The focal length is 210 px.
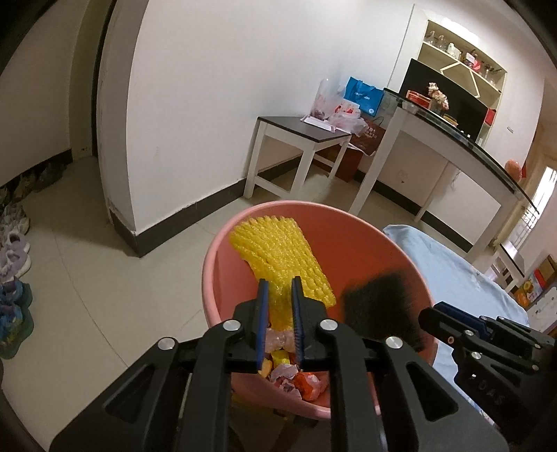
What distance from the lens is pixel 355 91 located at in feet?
4.76

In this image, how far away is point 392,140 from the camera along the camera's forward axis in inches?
25.88

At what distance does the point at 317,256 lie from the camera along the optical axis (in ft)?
0.95

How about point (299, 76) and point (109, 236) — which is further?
point (299, 76)

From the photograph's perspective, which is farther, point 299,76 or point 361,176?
point 361,176

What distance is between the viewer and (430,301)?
17.2cm

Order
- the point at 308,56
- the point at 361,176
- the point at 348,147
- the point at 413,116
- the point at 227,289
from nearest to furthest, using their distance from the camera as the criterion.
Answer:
the point at 227,289, the point at 413,116, the point at 308,56, the point at 348,147, the point at 361,176

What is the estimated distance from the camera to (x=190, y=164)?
0.71m

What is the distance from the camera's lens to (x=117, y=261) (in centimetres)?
63.0

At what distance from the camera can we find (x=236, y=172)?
3.364ft

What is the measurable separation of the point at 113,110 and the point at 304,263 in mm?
654

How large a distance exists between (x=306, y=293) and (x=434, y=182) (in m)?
2.03

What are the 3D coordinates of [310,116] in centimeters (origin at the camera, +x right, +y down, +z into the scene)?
(22.4, -82.4, 140.2)

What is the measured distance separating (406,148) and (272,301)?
196.0cm

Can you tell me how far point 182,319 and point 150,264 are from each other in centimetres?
25.1

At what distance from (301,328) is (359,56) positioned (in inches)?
82.65

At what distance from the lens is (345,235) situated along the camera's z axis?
0.26 m

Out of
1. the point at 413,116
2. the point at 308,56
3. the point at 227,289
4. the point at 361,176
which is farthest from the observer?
the point at 361,176

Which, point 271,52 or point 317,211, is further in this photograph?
point 271,52

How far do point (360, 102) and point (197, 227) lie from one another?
160.1cm

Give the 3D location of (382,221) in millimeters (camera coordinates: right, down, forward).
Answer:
(764, -57, 1457)

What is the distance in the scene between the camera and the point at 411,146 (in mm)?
1514

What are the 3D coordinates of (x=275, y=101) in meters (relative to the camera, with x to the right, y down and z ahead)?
(-0.018, -0.649, 0.955)
